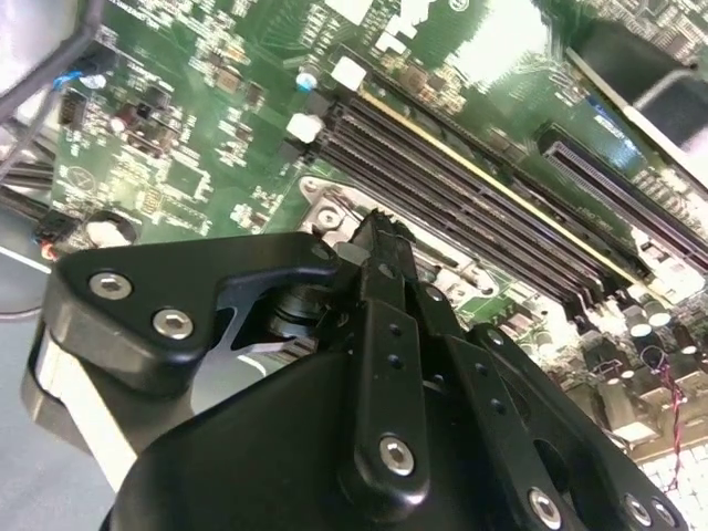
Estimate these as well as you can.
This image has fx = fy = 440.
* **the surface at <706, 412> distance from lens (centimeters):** 20.4
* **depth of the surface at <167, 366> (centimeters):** 6.6
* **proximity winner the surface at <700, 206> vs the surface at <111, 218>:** surface at <700, 206>
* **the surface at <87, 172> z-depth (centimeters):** 18.8
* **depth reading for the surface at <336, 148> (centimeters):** 16.2
